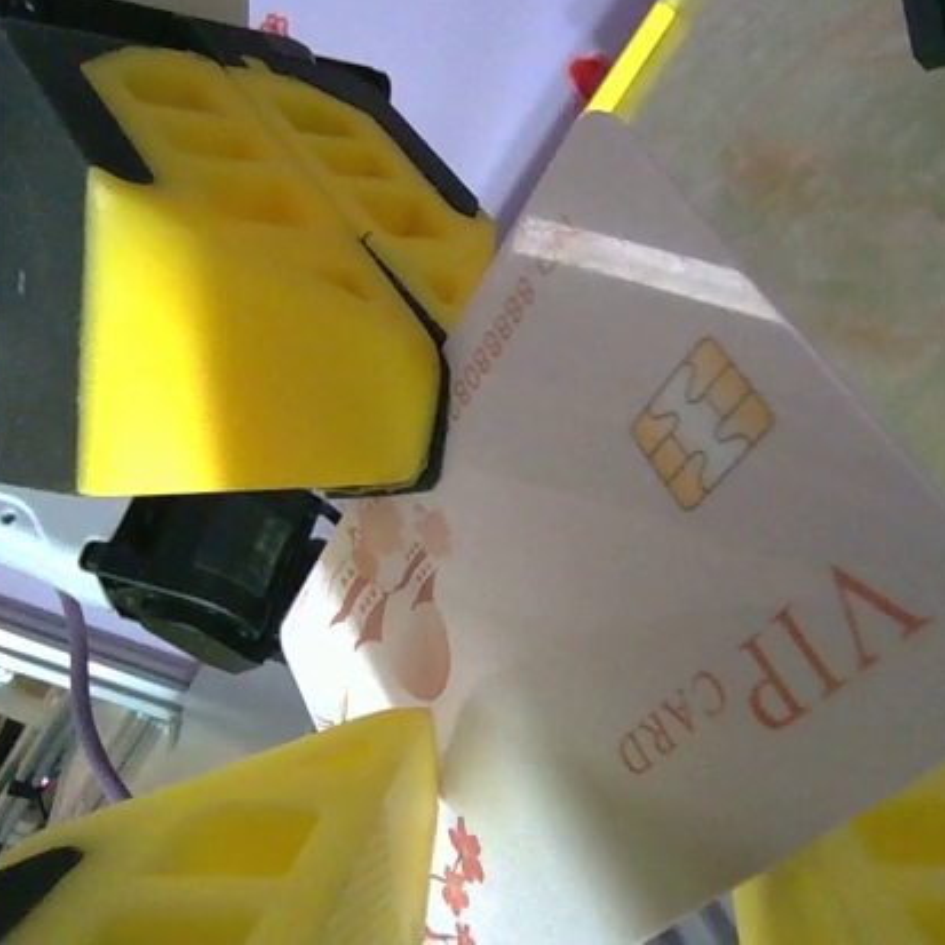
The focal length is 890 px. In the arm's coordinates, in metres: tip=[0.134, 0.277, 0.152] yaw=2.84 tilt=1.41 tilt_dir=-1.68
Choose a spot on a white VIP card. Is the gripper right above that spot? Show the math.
White VIP card: at (689, 618)
Where the gripper would land: (579, 746)
Error right in the image ≈ 0.029 m
Error up in the image ≈ -0.007 m (measured in the arm's xy plane; from this camera angle, the point appears above the landing spot)
Image right, in the arm's axes = (cos(yaw), sin(yaw)) = (cos(2.84), sin(2.84)) = (-0.955, 0.297)
Image up, in the arm's axes = (-sin(yaw), cos(yaw)) = (-0.297, -0.955)
Move = error right · image right + error up · image up = 0.029 · (-0.955, 0.297) + (-0.007) · (-0.297, -0.955) = (-0.026, 0.015) m
Goal = tip + move = (0.134, 0.277) + (-0.026, 0.015) = (0.108, 0.292) m
Length of the move = √((-0.026)² + 0.015²) = 0.030 m
Lined up (within 0.02 m)? 0.030 ≥ 0.02, so no
